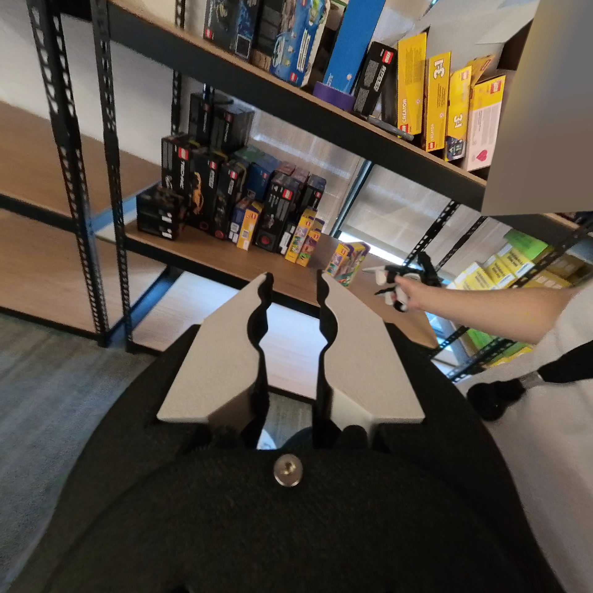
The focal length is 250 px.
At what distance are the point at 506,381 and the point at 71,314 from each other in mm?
1508

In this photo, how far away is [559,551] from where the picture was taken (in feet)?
0.619

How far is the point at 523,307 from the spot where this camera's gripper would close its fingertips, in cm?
44.3

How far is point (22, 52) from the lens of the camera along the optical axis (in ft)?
3.307

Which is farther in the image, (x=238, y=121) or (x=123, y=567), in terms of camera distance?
(x=238, y=121)

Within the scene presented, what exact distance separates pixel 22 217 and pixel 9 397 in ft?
3.602

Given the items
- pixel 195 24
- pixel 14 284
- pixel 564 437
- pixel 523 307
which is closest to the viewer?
pixel 564 437

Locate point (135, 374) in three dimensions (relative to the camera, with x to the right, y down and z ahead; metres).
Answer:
(-0.727, 0.350, 1.121)

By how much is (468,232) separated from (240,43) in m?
1.219

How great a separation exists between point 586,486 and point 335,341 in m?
0.271

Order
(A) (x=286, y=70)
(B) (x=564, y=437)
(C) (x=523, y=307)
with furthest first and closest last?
(A) (x=286, y=70) → (C) (x=523, y=307) → (B) (x=564, y=437)

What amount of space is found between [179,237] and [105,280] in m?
0.756

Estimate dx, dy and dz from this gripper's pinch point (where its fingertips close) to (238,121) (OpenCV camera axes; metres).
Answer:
(-0.206, -0.610, 0.736)

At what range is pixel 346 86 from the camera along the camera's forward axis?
634mm

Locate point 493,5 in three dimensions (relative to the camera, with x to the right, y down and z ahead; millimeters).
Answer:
(482, -713, 609)

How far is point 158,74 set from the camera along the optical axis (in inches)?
39.68

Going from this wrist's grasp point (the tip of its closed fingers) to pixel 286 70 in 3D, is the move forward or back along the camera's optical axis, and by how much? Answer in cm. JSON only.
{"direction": "forward", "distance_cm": 45.3}

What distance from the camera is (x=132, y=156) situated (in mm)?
1183

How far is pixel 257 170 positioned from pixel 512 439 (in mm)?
967

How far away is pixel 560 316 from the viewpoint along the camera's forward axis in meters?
0.303

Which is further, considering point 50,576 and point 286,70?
point 286,70

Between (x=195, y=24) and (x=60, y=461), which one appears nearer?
(x=60, y=461)

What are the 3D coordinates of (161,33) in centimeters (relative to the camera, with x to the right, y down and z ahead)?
(-26.6, -51.7, 48.9)

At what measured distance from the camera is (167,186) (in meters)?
0.852

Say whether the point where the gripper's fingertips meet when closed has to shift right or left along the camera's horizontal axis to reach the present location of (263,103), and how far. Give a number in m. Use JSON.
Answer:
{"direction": "left", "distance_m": 0.071}

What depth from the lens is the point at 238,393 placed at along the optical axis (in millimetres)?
69

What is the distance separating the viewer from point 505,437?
25.8cm
